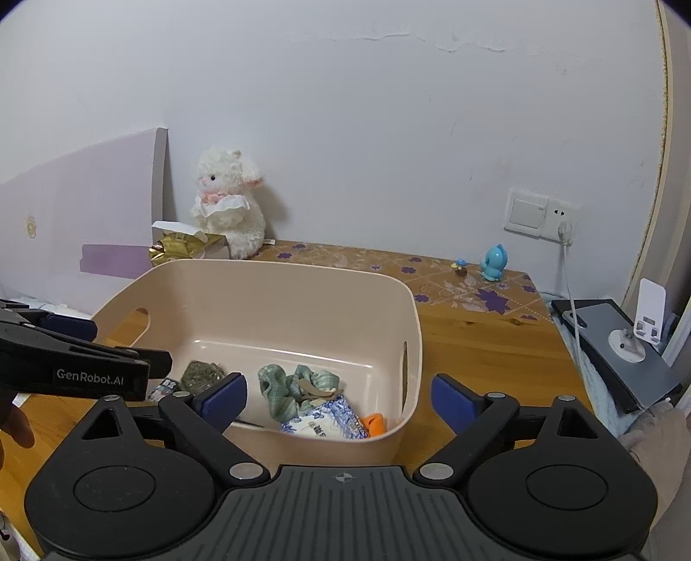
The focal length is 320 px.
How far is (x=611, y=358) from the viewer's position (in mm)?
433

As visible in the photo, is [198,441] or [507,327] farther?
[507,327]

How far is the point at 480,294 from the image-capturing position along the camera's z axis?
1.765 ft

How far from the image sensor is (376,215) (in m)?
0.647

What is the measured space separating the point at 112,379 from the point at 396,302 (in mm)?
255

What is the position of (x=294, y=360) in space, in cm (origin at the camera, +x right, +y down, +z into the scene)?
(-5.9, 6.8, 37.7)

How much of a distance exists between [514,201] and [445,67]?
298 millimetres

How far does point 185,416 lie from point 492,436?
8.0 centimetres

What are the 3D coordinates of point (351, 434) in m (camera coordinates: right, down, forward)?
(0.006, 0.113, 0.259)

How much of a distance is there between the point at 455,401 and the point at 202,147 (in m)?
0.749

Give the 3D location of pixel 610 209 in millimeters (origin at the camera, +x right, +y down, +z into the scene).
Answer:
(588, -205, 506)

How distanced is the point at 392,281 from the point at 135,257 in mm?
698

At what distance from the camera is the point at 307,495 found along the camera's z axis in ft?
0.165

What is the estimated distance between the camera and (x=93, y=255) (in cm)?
72.8

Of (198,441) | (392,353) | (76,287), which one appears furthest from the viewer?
(76,287)

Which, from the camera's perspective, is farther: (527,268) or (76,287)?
(76,287)

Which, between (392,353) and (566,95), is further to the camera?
(566,95)

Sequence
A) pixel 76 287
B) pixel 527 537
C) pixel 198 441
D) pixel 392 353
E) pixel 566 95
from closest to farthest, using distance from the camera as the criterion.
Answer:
pixel 527 537, pixel 198 441, pixel 392 353, pixel 566 95, pixel 76 287

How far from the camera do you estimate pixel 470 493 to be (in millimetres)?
49

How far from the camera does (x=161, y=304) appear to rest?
13.62 inches

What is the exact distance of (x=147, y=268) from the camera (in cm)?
69.6

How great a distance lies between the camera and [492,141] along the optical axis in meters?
0.516

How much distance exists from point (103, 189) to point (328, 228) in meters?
0.638
